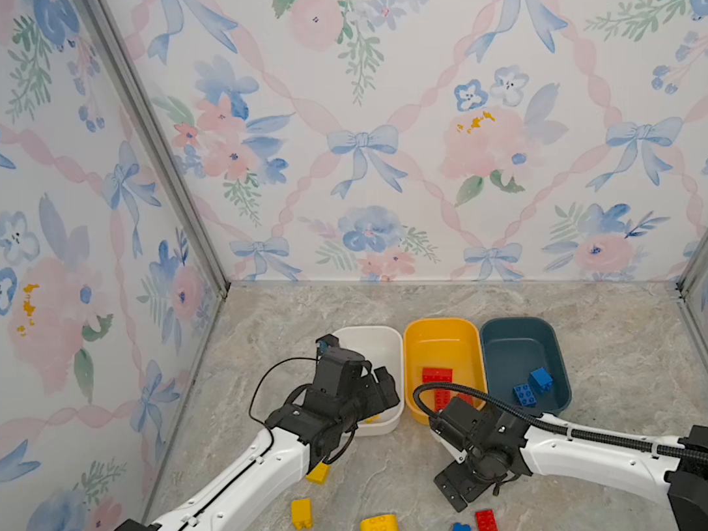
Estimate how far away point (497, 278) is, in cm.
126.2
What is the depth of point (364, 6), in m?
0.80
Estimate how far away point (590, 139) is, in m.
0.97
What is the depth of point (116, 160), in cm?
86.3
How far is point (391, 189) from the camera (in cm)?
106.4
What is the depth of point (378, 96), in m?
0.91
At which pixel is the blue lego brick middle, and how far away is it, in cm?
(542, 380), 101.9 cm
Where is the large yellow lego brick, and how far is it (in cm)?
(379, 529), 82.1 cm
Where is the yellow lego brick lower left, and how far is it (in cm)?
(301, 511), 85.6 cm
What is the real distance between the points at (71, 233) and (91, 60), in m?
0.30
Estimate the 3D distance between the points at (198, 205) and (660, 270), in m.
1.12
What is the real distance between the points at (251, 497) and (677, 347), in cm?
97.9
